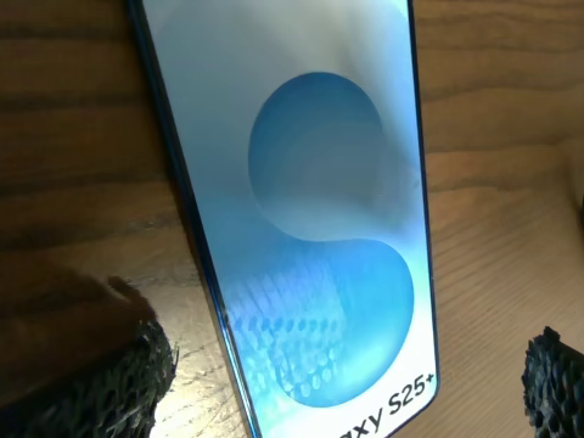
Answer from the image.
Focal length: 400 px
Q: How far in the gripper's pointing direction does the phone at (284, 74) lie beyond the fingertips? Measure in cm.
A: The forward offset of the phone at (284, 74) from the gripper's fingertips along the tool axis is 2.4cm.
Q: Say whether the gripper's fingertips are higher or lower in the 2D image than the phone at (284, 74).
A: In the 2D image, the gripper's fingertips appear lower than the phone at (284, 74).
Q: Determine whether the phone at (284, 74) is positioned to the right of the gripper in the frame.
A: no
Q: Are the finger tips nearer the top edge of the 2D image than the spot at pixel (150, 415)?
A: Yes.
